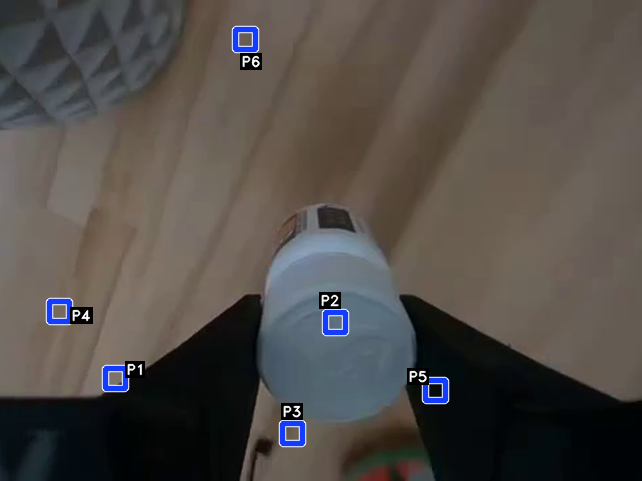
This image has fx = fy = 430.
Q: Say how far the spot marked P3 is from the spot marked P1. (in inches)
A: 4.7 inches
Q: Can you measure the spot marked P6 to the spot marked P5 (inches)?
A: 6.9 inches
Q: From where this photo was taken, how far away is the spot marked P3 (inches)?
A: 8.5 inches
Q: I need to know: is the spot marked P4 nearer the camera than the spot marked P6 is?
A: no
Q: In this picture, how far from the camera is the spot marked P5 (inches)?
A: 3.3 inches
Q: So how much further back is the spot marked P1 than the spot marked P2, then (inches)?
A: 6.7 inches
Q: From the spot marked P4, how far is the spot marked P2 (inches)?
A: 8.7 inches
